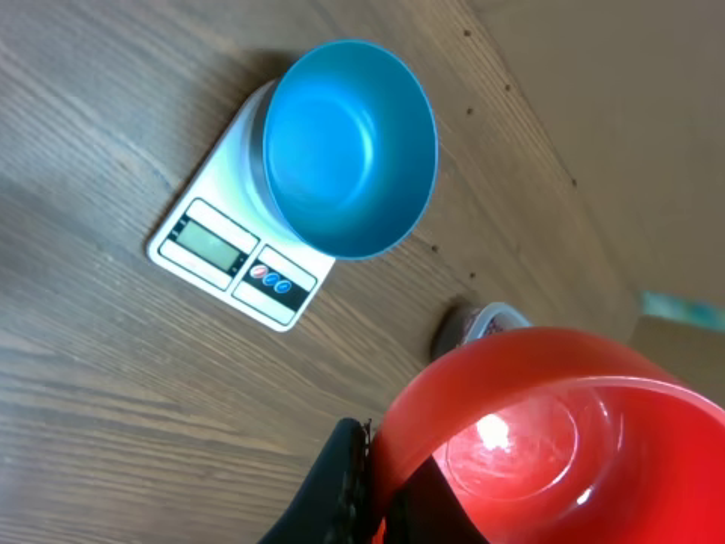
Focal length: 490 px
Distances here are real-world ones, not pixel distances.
How far are the point at (296,76) and the point at (86,496) from each other? Answer: 379 millimetres
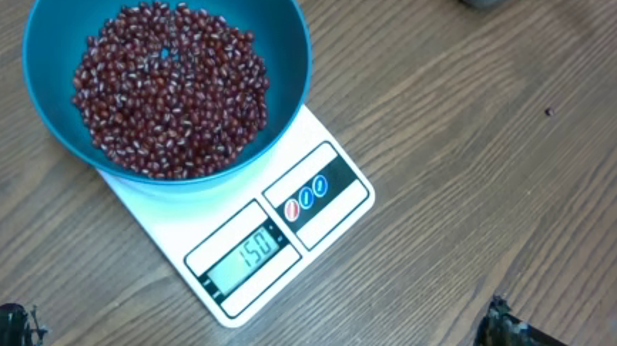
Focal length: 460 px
How far are the point at (312,177) and the point at (158,271) from each other? Answer: 132 millimetres
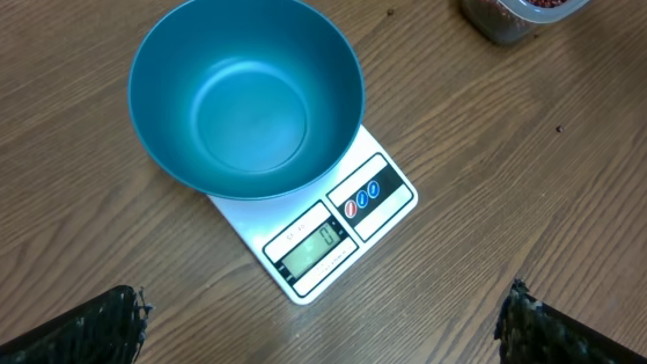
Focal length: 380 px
How far are the point at (442,235) and the point at (159,136) from each other? Answer: 267 millimetres
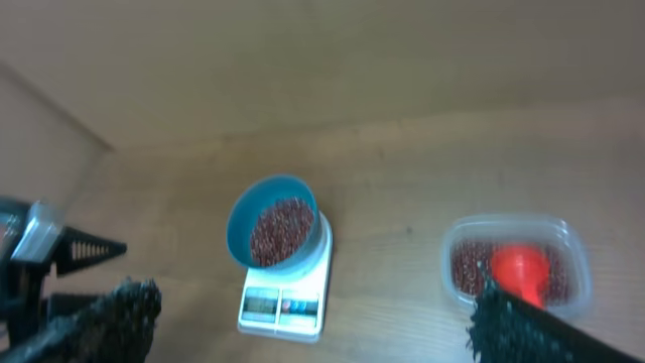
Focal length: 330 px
How far are the point at (367,71) and the point at (624,175) from each other? Answer: 426 millimetres
